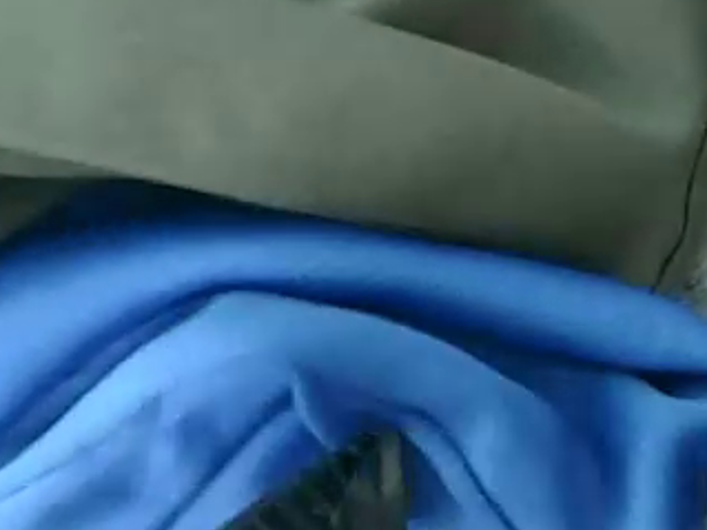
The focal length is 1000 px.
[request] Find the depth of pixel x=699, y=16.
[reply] ~12.6 centimetres.
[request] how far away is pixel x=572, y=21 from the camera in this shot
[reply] ~12.1 centimetres.
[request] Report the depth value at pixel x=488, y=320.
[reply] ~11.4 centimetres.
